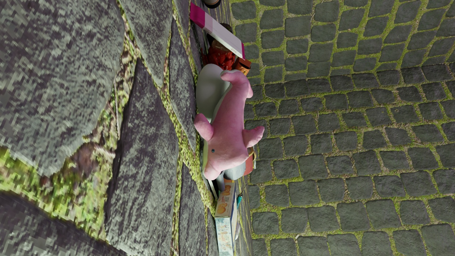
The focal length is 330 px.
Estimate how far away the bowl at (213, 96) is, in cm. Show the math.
Edges: (221, 68), (198, 112)
Actual span ≈ 12.4 cm
Span in pixels = √((221 − 198)² + (112 − 68)²) = 50 px
Depth = focal length × actual span ÷ span in pixels = 330 × 12.4 ÷ 50 = 81.8 cm
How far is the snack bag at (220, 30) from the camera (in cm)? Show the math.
Edges: (190, 9), (244, 52)
Actual span ≈ 18.3 cm
Span in pixels = √((244 − 190)² + (52 − 9)²) = 69 px
Depth = focal length × actual span ÷ span in pixels = 330 × 18.3 ÷ 69 = 87.5 cm
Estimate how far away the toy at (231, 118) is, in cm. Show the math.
Edges: (221, 72), (239, 164)
Actual span ≈ 21.7 cm
Span in pixels = √((239 − 221)² + (164 − 72)²) = 94 px
Depth = focal length × actual span ÷ span in pixels = 330 × 21.7 ÷ 94 = 76.2 cm
